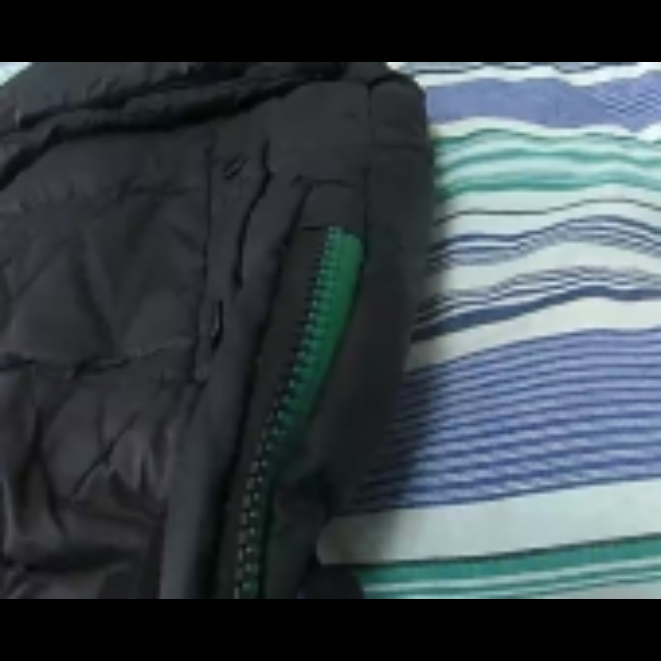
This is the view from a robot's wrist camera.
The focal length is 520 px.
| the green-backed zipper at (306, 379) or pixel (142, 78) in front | The green-backed zipper at (306, 379). |
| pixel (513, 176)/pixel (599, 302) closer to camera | Pixel (599, 302). |
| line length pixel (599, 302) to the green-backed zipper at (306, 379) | 12.6 cm. |
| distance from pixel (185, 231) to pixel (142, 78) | 14.9 cm. |
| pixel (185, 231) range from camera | 20.9 cm. |
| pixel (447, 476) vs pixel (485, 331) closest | Pixel (447, 476). |
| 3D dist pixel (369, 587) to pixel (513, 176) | 18.6 cm. |
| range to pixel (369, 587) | 13.8 cm. |
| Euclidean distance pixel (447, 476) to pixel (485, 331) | 5.6 cm. |
